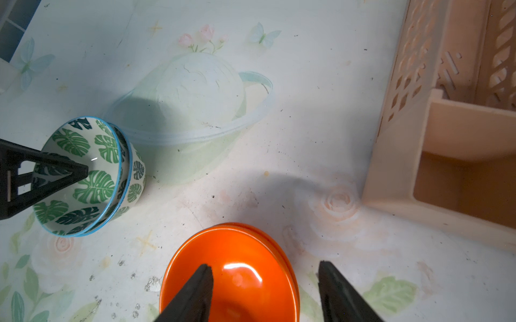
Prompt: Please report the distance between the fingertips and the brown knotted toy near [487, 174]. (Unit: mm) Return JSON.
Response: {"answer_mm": null}

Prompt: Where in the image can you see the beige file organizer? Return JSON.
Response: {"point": [460, 139]}

